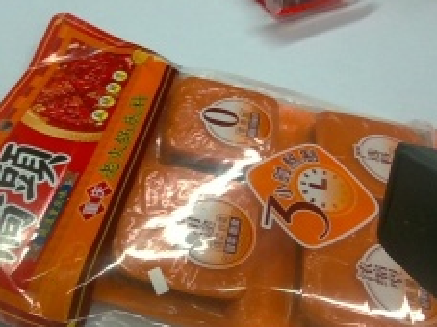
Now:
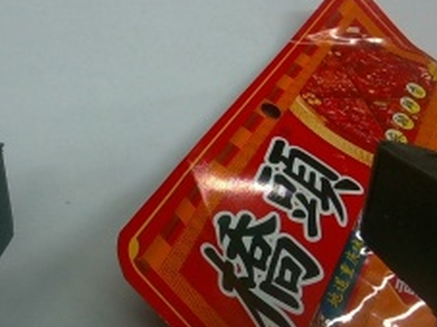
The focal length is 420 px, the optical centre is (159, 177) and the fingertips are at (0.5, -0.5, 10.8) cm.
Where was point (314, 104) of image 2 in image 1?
[40, 111]
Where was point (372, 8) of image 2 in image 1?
[84, 26]
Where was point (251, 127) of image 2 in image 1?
out of view
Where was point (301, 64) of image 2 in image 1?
[34, 84]
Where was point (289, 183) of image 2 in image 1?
[14, 171]
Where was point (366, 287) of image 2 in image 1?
[65, 217]
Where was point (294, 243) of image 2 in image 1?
[16, 207]
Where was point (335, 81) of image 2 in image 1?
[59, 89]
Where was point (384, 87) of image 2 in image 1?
[95, 81]
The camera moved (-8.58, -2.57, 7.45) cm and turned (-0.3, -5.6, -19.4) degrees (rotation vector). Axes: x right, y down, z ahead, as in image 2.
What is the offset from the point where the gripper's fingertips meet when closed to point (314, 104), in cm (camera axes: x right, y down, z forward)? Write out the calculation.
Same point in image 1: (40, 111)
Lens distortion: small
Corrected for the turn = (40, 111) rotated by (0.3, 5.6, 19.4) degrees = (111, 82)
Shift in x = 111 - 314 = -203 px
Pixels from centre = 111 - 159 = -48 px
Depth = (focal length * move right - pixels from centre * move ahead) / shift = (420 * (-8.58) - (-48) * 7.45) / (-203) = (-3603.6 - (-357.6)) / (-203) = -3246 / (-203) = 16.0 cm
Right of the camera = (x - centre x) * depth / focal length = (314 - 159) * 16.0 / 420 = 5.9 cm
Down from the camera = (y - centre y) * depth / focal length = (104 - 177) * 16.0 / 420 = -2.8 cm
From the fingertips = (right, down, depth) - fingertips = (5.9, -2.8, 16.0) - (0.5, -0.5, 10.8) = (5.4, -2.3, 5.2) cm
Between the fingers? no
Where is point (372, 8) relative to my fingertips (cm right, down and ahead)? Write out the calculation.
Same point in image 1: (84, 26)
Lens distortion: small
Corrected for the turn = (84, 26) rotated by (0.3, 5.6, 19.4) degrees = (179, 15)
Shift in x = 179 - 372 = -193 px
Pixels from centre = 179 - 159 = 20 px
Depth = (focal length * move right - pixels from centre * move ahead) / shift = (420 * (-8.58) - 20 * 7.45) / (-193) = (-3603.6 - 149) / (-193) = -3752.6 / (-193) = 19.4 cm
Right of the camera = (x - centre x) * depth / focal length = (372 - 159) * 19.4 / 420 = 9.8 cm
Down from the camera = (y - centre y) * depth / focal length = (8 - 177) * 19.4 / 420 = -7.8 cm
From the fingertips = (right, down, depth) - fingertips = (9.8, -7.8, 19.4) - (0.5, -0.5, 10.8) = (9.3, -7.3, 8.6) cm
Between the fingers? no
